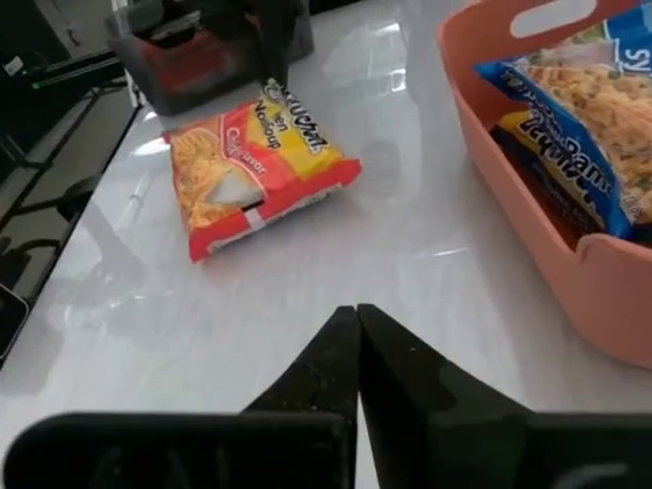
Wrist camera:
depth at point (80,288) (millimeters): 281
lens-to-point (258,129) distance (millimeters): 294
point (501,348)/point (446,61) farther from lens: point (446,61)
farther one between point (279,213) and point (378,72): point (378,72)
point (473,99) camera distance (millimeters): 251
